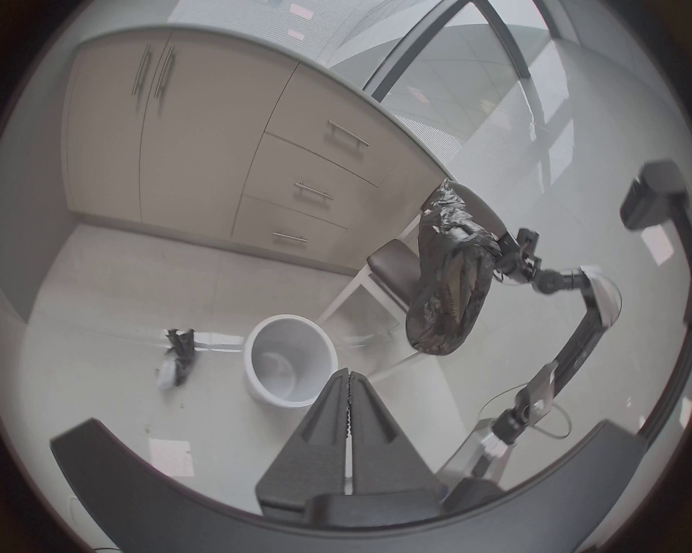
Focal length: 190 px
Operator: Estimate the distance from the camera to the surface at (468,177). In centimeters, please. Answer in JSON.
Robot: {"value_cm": 109.3}
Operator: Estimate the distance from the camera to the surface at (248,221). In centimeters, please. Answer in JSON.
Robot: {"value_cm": 64.3}
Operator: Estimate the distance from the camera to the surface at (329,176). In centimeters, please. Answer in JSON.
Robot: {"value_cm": 59.9}
